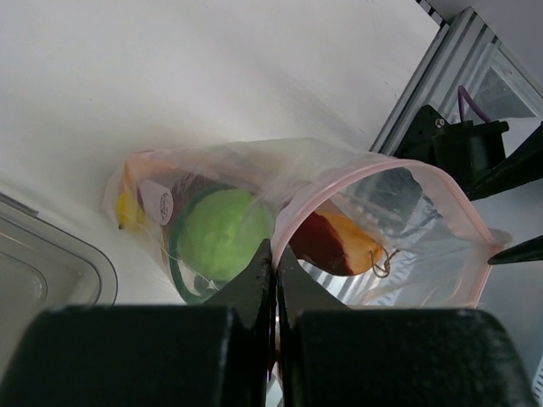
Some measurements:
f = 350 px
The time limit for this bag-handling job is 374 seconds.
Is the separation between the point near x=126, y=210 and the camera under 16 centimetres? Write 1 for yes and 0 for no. 0
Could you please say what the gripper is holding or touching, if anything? The rim of a clear bag
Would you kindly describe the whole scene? An open, see-through bag with a pinkish rim lies on a white surface, with a round green item, a red and yellow-orange item and other things inside. Black gripper fingers reach in from the bottom to the bag's rim, and more dark, pointed fingers are visible at the right. Part of a grey tray-like container is at the left, and metal framing and a black device with a purple cable are at the upper right.
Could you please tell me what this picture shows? A black gripper is at the pinkish rim of an open, see-through bag that has a round green item and other colourful items inside, on a white surface.
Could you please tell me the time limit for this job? The time limit is 374 seconds.
